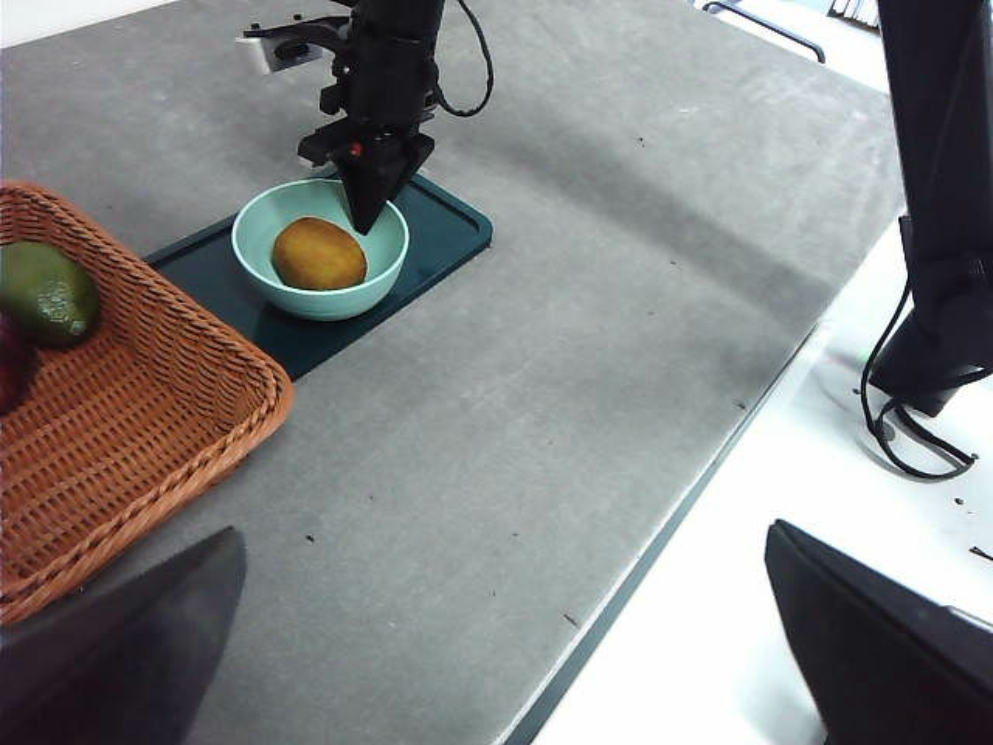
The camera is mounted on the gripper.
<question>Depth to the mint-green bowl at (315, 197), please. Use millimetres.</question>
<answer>About 545 mm.</answer>
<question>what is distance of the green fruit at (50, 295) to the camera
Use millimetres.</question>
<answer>Maybe 432 mm.</answer>
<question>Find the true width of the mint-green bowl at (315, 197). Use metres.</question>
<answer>Close to 0.120 m.</answer>
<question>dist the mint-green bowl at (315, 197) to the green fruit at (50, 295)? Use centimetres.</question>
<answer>I get 19.4 cm.</answer>
